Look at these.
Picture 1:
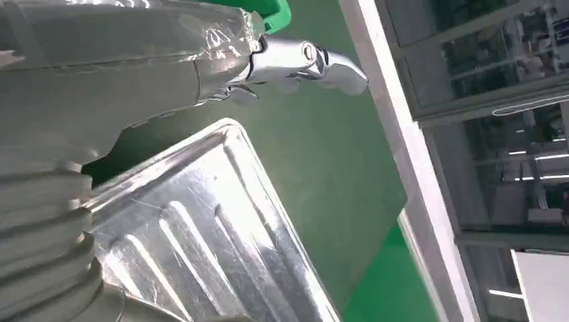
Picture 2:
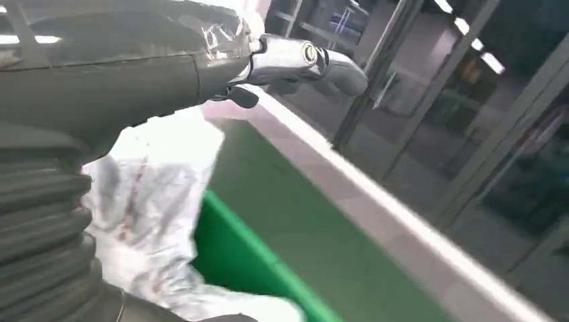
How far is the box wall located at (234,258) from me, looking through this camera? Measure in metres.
0.32
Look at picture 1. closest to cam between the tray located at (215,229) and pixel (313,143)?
tray located at (215,229)
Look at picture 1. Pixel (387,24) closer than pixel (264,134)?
no
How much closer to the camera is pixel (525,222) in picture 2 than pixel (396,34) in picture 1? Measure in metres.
0.32
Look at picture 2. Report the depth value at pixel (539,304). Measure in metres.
1.78
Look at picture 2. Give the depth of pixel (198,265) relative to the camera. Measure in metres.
0.35
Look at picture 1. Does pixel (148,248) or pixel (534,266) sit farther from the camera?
pixel (534,266)
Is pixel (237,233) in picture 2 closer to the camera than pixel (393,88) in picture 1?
yes
